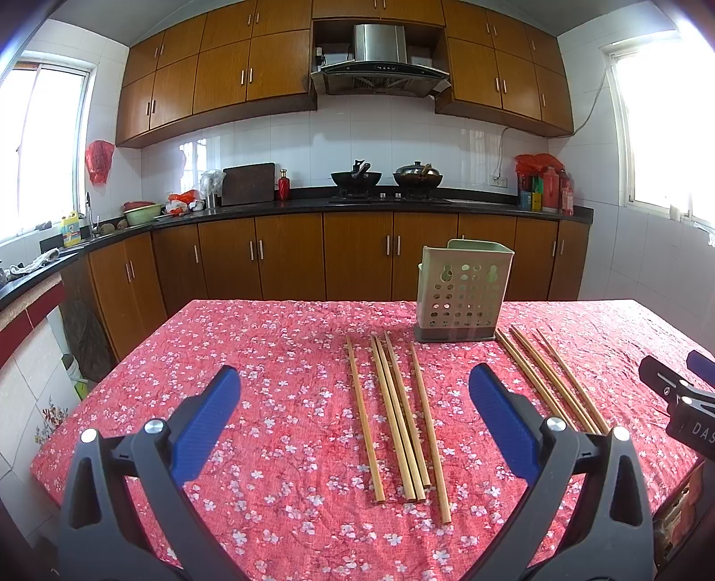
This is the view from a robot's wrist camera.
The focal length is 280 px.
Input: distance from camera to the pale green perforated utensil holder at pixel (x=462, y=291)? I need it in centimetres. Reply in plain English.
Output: In this image, the depth of the pale green perforated utensil holder at pixel (x=462, y=291) is roughly 36.3 cm.
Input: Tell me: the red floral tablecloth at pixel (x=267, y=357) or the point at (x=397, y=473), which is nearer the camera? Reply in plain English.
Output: Of the red floral tablecloth at pixel (x=267, y=357) and the point at (x=397, y=473), the one in front from the camera's view is the point at (x=397, y=473).
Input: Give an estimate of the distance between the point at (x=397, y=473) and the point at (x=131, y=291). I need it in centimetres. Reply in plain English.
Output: The distance separating the point at (x=397, y=473) and the point at (x=131, y=291) is roughly 168.8 cm.
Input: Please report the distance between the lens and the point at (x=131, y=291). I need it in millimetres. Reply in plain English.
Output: The distance from the camera to the point at (x=131, y=291) is 1205 mm.
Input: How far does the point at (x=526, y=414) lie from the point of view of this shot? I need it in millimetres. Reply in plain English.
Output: In camera coordinates, the point at (x=526, y=414) has a depth of 70 mm.
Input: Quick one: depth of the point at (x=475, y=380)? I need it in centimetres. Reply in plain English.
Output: The point at (x=475, y=380) has a depth from the camera of 10.3 cm.
